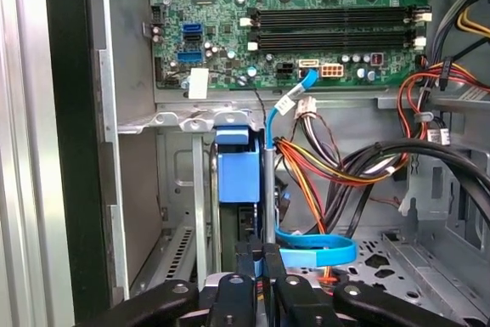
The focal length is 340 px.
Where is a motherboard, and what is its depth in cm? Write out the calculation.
Position in the image: (261, 2)
Edges: (152, 4), (426, 4)
Size in the image = 426 − 152 = 274 px
Actual size ≈ 24.6 cm
Depth = focal length × actual size / size in the image = 340 × 24.6 / 274 = 30.5 cm
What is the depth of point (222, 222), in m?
0.185
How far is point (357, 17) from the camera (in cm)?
29.6
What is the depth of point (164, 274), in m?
0.247
